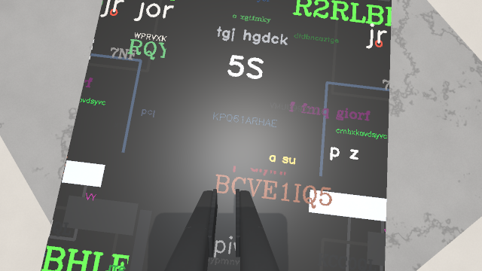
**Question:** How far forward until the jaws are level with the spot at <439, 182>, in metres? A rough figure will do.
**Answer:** 0.04 metres

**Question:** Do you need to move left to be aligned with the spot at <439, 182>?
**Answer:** No

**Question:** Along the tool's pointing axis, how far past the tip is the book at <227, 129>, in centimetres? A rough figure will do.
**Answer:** 3 centimetres

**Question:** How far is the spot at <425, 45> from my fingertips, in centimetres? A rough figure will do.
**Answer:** 18 centimetres

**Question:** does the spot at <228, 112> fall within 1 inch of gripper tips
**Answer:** No

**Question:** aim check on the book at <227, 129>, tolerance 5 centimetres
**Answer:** Yes

